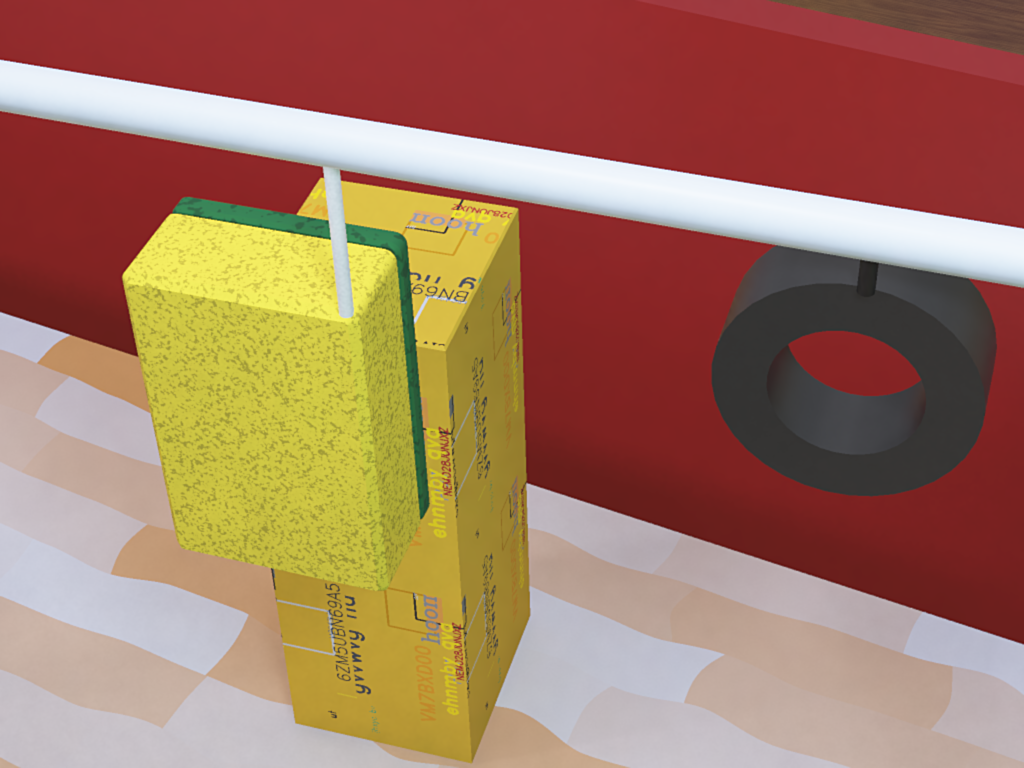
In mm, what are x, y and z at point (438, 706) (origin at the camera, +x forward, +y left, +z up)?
(658, 25, -111)

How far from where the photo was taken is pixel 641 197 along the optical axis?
0.36 metres

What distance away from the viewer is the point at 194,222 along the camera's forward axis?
44.0cm

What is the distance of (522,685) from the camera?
70.0cm

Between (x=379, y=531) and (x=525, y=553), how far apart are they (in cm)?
24.8

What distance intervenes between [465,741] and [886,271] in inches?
13.49

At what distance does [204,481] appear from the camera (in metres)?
0.46

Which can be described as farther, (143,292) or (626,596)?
(626,596)

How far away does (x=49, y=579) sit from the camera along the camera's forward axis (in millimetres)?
748

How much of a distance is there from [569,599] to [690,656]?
5.3 centimetres

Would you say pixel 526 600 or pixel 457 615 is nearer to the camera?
pixel 457 615

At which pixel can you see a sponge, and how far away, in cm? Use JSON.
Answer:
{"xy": [282, 390], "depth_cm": 43.2}

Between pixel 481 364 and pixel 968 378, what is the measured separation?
24.1 centimetres

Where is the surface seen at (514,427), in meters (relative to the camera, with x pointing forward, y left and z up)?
(0.648, -0.001, -0.015)

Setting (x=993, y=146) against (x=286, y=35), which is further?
(x=286, y=35)

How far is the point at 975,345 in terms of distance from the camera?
1.218 ft

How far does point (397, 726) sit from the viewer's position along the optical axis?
26.45 inches

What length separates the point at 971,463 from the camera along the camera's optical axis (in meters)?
0.79
